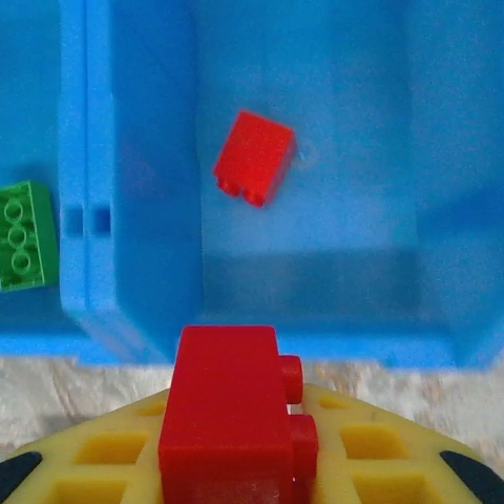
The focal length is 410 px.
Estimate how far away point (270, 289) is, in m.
0.24
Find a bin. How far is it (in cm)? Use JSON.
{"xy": [400, 251], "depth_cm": 23.1}
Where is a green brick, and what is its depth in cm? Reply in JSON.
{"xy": [20, 207], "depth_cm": 25.3}
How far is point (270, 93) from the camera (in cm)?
24.8
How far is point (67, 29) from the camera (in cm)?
15.2
